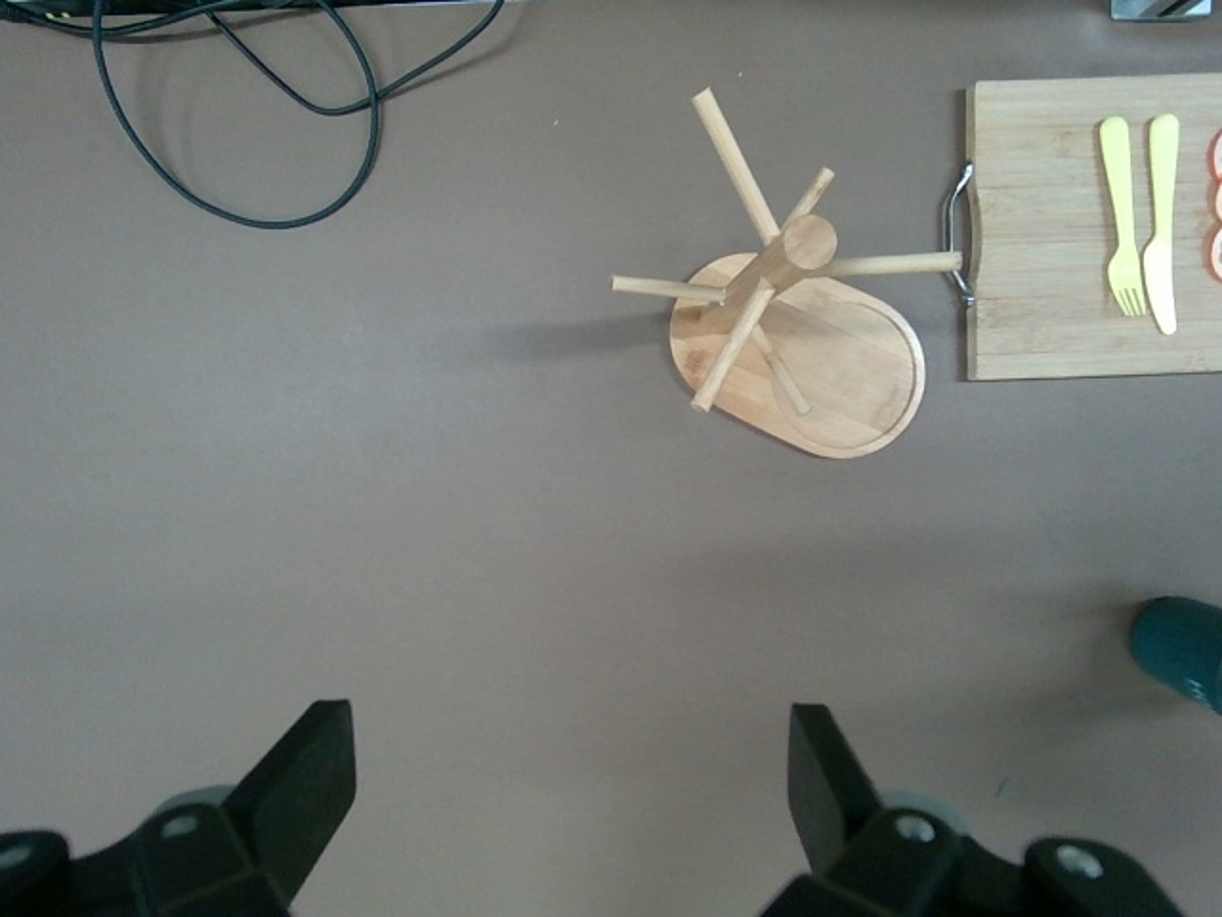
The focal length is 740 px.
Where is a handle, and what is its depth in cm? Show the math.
Pixel: (1114, 132)
Edge pixels: (1114, 117), (1120, 243)
Size in the image = sqrt((1120 - 1114)**2 + (243 - 117)**2) = 126 px
Actual size ~ 9.9 cm
Depth = focal length * actual size / size in the image = 740 * 9.9 / 126 = 58.1 cm
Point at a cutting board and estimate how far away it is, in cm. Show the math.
Pixel: (1045, 319)
Edge pixels: (1094, 79), (1094, 375)
Size in the image = 375 - 79 = 296 px
Actual size ~ 23.7 cm
Depth = focal length * actual size / size in the image = 740 * 23.7 / 296 = 59.2 cm
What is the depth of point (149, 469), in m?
0.615
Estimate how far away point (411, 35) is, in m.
0.593
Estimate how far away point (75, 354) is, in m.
0.607
